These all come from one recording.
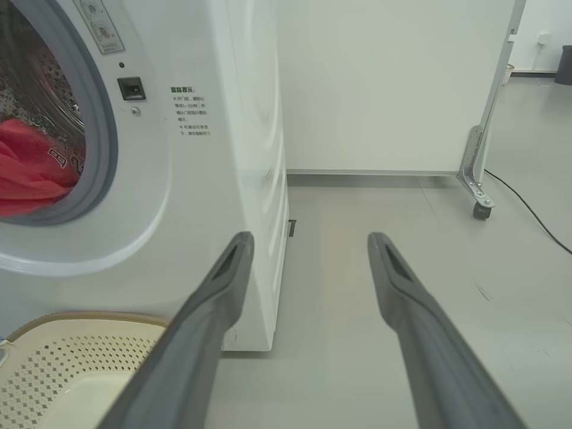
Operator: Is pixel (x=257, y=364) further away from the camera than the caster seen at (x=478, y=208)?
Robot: Nope.
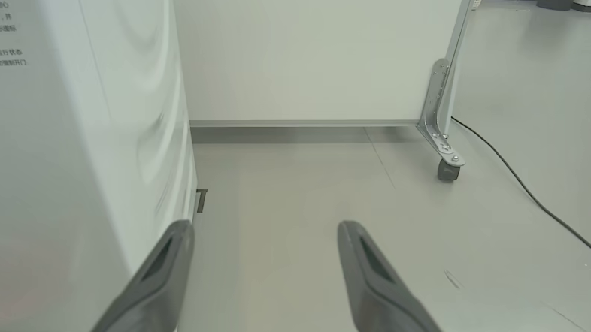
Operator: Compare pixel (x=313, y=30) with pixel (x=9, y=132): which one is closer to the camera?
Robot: pixel (x=9, y=132)
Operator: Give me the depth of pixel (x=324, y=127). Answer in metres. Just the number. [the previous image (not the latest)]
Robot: 0.884
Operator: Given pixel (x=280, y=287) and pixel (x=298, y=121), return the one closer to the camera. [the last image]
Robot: pixel (x=280, y=287)
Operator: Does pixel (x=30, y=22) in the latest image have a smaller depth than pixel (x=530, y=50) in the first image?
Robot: Yep.
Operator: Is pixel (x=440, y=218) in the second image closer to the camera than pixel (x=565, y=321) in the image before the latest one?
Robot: Nope.
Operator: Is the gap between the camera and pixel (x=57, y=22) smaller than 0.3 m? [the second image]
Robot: Yep.
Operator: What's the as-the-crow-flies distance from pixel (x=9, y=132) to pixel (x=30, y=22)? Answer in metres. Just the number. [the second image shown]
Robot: 0.077
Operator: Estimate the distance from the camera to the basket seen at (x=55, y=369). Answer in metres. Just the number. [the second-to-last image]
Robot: 0.467
